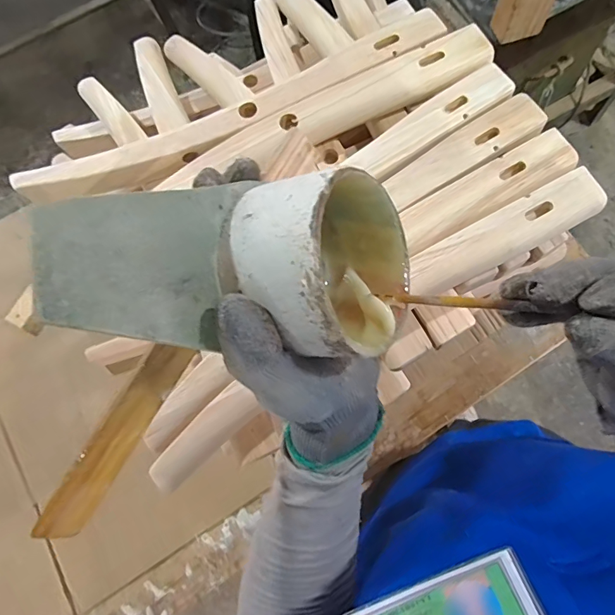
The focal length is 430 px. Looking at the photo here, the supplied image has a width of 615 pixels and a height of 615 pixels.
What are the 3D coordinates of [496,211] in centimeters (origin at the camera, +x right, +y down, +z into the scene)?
(17.5, -8.8, 36.7)

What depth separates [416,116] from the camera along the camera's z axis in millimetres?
399

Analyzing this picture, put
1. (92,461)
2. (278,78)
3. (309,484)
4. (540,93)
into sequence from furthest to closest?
(540,93)
(278,78)
(309,484)
(92,461)

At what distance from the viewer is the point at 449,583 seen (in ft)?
0.722

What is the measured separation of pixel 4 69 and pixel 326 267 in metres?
2.467

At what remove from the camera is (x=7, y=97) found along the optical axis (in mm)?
2038

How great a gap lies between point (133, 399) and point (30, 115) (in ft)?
7.464

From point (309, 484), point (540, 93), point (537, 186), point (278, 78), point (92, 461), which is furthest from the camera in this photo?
point (540, 93)

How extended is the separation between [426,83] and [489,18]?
398 millimetres

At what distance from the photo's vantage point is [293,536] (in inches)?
10.66

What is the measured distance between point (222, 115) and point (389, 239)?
0.304 metres

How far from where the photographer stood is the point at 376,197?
0.197 m

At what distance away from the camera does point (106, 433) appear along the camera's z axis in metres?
0.205

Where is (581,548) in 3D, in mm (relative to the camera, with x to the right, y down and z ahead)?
(152, 132, 218)

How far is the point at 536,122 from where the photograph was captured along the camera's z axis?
38.2cm

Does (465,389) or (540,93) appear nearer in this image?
(465,389)

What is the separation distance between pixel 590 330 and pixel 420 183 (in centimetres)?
25.7

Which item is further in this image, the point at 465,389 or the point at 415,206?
the point at 465,389

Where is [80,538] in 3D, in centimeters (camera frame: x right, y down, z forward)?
(-26.5, 27.8, 57.5)

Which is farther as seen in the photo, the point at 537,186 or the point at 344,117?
the point at 344,117

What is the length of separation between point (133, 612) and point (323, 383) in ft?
1.733

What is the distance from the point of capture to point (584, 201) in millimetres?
351

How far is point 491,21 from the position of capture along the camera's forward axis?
0.651m
